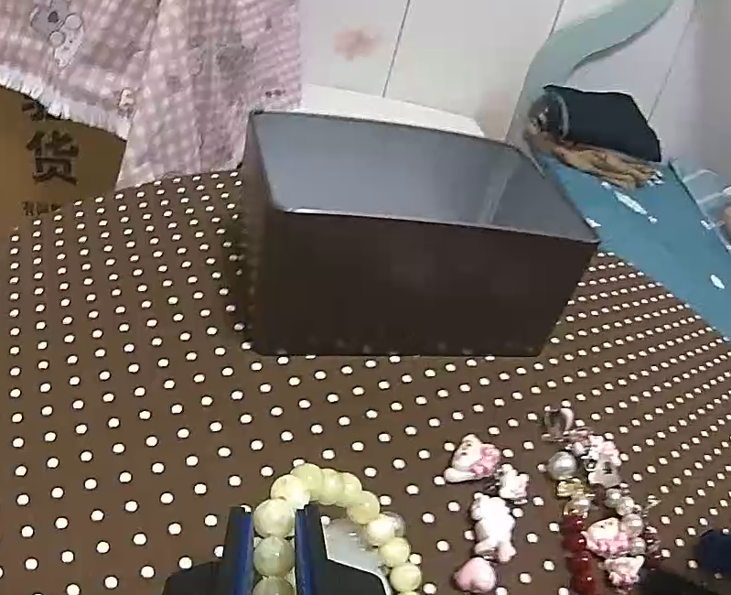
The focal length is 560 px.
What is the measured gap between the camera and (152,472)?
0.17 meters

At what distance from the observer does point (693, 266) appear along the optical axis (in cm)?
114.8

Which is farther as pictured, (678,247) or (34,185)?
(678,247)

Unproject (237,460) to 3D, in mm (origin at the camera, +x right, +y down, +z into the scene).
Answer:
(-44, 56, 186)

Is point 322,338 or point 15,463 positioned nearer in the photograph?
point 15,463

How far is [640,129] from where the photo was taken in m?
1.34

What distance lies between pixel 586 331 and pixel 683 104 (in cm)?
163.5

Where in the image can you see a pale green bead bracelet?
(331, 502)

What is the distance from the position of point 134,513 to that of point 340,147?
0.549 ft

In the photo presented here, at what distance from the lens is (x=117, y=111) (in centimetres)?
72.1

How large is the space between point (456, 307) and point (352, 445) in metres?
0.07

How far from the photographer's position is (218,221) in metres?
0.30

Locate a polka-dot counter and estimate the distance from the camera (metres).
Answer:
(2, 410), 0.174 metres

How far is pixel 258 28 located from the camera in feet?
3.41

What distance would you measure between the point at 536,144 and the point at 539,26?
356 mm

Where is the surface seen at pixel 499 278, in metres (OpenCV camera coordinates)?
(0.055, -0.009, 0.231)

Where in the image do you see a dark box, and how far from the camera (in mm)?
(404,282), 220 mm

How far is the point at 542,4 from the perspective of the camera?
137.7 cm

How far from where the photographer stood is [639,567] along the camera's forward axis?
7.04 inches

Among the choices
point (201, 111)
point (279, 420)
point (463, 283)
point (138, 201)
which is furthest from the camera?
point (201, 111)
